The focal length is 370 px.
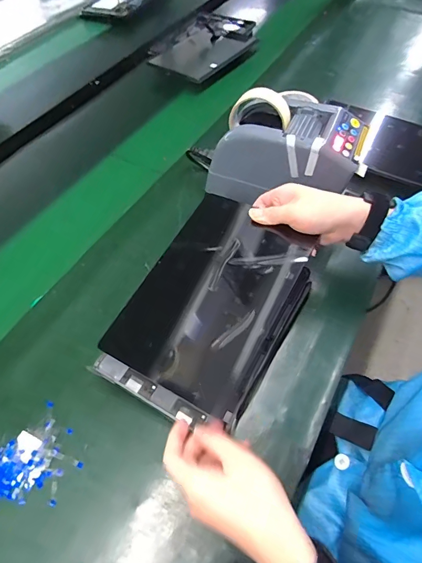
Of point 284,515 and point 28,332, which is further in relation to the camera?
point 28,332

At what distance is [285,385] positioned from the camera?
0.433 metres

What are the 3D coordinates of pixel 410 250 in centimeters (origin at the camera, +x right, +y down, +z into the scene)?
(21.8, -3.4, 39.9)

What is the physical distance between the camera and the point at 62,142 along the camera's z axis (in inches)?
30.43

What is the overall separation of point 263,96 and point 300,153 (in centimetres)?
9.2

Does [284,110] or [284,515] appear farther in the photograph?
[284,110]

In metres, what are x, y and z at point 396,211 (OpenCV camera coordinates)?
(0.206, -0.078, 0.406)

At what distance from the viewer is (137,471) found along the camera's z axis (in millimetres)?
382

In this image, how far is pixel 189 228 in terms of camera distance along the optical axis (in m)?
0.476

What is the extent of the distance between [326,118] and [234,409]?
0.411 m

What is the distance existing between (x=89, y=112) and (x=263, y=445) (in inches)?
29.30

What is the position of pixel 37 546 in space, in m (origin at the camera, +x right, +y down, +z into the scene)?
(-0.165, 0.251, 0.346)

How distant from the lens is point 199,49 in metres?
0.936

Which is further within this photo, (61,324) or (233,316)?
(61,324)

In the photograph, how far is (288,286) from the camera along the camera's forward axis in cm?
41.7

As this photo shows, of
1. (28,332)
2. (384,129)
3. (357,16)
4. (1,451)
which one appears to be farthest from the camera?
(357,16)

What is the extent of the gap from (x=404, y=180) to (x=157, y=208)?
402 mm

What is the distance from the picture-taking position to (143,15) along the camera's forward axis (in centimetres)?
114.4

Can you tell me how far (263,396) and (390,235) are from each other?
235 millimetres

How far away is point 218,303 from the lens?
0.413m

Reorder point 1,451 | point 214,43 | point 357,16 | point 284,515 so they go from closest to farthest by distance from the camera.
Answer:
point 284,515, point 1,451, point 214,43, point 357,16

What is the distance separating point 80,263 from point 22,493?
28.7 centimetres

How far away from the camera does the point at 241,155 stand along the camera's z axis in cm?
52.3
